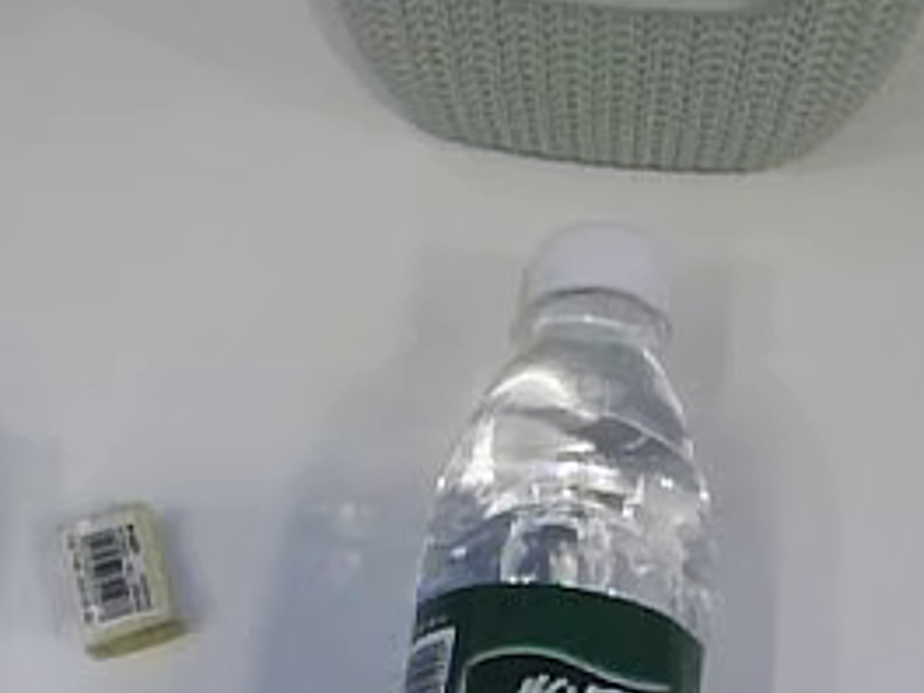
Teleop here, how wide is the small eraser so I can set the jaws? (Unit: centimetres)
2.2 cm
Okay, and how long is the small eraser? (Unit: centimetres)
3.4 cm
